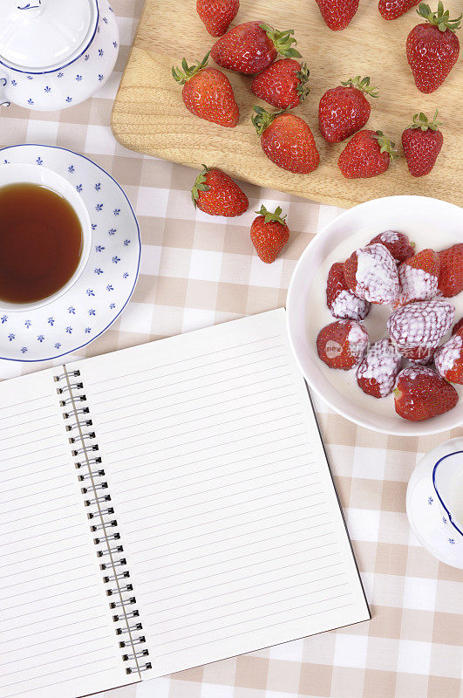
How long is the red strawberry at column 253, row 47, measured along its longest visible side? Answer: 5.4cm
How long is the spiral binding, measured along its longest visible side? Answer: 21.0cm
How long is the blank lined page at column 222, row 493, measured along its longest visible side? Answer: 21.2cm
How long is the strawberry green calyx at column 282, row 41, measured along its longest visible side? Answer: 3.2cm
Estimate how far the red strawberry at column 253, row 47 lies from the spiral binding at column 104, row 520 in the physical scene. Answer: 32.2cm
